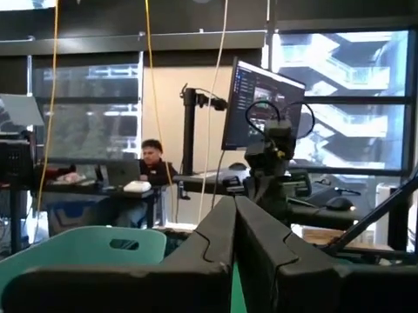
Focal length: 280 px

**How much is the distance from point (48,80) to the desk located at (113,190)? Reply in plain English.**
2.06 meters

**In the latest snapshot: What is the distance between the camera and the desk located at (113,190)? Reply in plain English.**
Estimated at 2.13 meters.

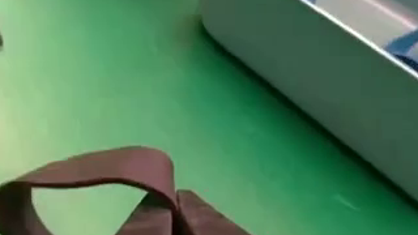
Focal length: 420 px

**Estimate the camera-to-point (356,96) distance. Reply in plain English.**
Around 0.25 meters.

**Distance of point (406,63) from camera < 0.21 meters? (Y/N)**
N

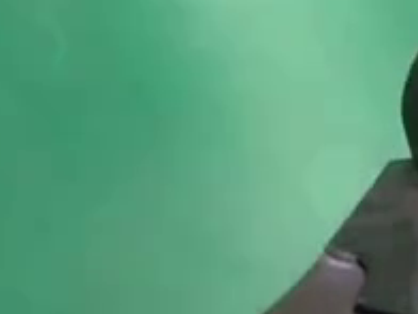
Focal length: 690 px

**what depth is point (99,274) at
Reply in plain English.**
It's roughly 0.22 meters from the lens.

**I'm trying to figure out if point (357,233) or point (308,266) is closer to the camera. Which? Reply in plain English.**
Point (357,233), by the look of it.

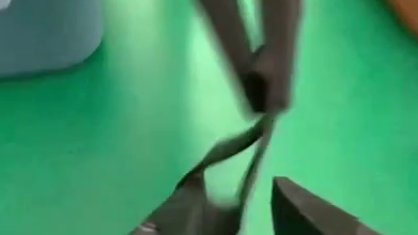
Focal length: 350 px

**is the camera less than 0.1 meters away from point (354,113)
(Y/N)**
N

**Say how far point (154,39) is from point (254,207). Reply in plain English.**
About 0.19 meters, straight-line.

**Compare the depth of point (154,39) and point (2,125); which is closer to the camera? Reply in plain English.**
I'd say point (2,125).

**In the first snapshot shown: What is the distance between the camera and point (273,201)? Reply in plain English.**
Somewhere near 0.56 meters.

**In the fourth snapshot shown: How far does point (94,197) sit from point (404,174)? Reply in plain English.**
Looks like 0.24 meters.

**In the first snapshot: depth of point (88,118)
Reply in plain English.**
About 3.32 meters.

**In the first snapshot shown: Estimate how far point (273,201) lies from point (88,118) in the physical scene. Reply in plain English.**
Estimated: 3.20 meters.

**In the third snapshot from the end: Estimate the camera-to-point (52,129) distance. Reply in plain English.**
Maybe 0.24 meters.

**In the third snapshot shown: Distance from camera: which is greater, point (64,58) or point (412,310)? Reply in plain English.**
Point (64,58) is more distant.

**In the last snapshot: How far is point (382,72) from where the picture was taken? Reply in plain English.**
It's about 0.33 meters away.

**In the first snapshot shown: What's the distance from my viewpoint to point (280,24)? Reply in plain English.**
Point (280,24) sits about 2.92 meters away.

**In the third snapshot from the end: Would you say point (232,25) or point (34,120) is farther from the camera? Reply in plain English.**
That's point (232,25).

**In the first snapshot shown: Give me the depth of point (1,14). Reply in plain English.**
3.32 meters, roughly.

